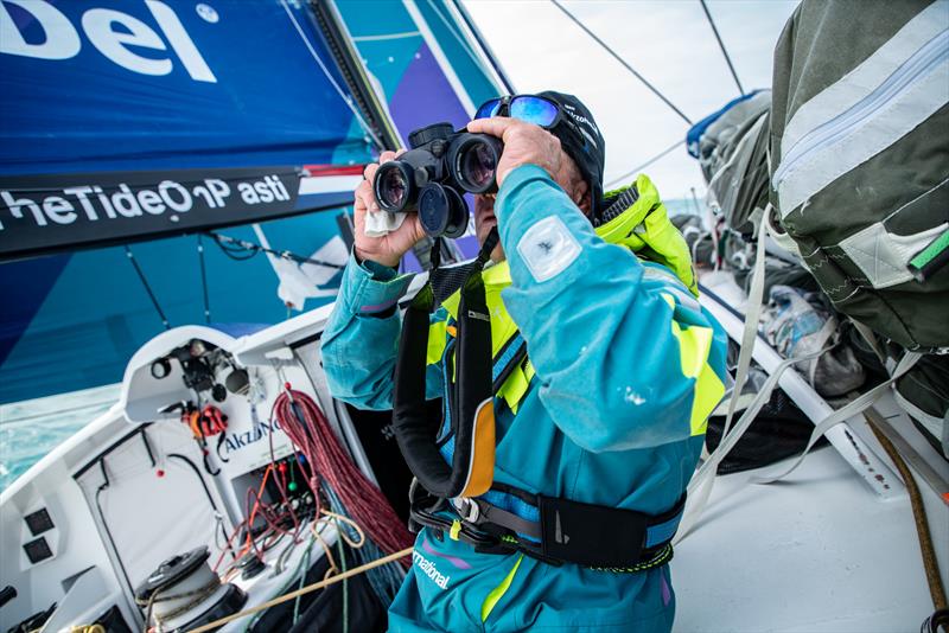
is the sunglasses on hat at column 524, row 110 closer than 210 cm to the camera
Yes
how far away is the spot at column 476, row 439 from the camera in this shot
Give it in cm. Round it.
82 cm
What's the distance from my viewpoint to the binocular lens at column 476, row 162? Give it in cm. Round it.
88 cm
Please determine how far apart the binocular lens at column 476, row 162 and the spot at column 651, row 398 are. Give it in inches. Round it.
17 in
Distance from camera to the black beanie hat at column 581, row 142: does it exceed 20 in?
Yes
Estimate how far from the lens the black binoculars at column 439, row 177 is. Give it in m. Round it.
0.90 m
